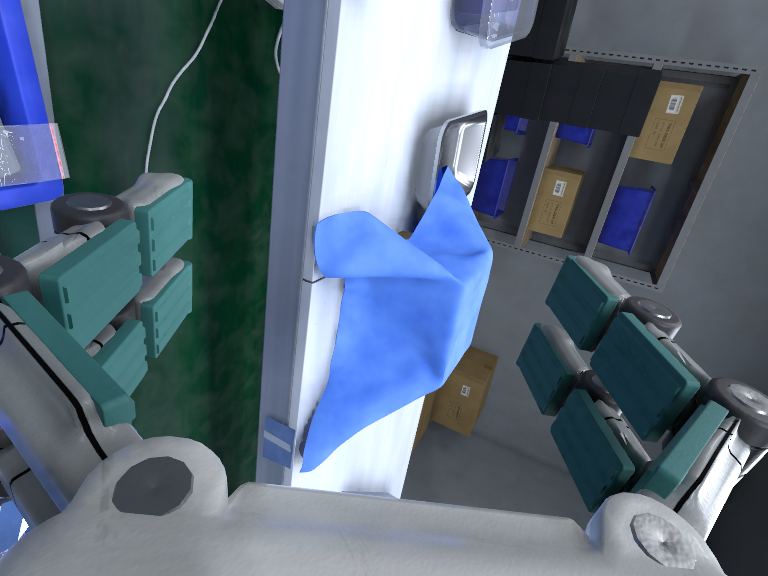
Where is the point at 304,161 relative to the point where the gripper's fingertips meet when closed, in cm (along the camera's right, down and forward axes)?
(-5.8, -9.4, 18.3)

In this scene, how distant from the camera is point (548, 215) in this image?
2.77 meters

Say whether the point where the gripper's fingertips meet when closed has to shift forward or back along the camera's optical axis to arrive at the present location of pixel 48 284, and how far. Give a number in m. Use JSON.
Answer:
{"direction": "back", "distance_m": 0.073}

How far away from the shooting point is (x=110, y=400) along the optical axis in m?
0.06

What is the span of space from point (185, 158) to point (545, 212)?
252.8 cm

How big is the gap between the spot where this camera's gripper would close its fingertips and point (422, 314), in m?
0.27

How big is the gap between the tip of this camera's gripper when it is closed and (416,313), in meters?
0.27

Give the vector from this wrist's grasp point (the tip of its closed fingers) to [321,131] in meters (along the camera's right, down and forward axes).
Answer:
(-0.042, -0.111, 0.167)

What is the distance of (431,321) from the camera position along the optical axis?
41.2 cm

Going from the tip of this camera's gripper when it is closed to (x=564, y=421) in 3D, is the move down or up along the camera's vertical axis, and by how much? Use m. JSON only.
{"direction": "down", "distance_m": 0.042}

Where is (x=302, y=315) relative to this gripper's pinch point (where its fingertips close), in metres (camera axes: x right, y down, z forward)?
(-0.067, 0.026, 0.227)

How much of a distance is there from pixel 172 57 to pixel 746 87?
2.67m

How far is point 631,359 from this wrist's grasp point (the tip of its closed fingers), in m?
0.08

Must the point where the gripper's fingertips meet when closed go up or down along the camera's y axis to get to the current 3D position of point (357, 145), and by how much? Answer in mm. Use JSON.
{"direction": "up", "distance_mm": 114}

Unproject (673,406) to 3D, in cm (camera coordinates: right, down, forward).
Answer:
(6.4, 2.6, 9.6)

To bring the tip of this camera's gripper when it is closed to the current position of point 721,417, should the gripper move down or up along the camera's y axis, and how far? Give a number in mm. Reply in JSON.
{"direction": "down", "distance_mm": 27}

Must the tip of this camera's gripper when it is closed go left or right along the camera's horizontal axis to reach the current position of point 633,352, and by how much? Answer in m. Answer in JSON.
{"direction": "right", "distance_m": 0.065}

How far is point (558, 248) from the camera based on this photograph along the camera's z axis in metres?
3.19

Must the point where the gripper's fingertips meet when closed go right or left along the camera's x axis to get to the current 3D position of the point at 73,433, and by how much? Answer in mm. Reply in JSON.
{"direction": "left", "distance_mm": 36}

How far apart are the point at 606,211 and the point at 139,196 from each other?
9.331 ft
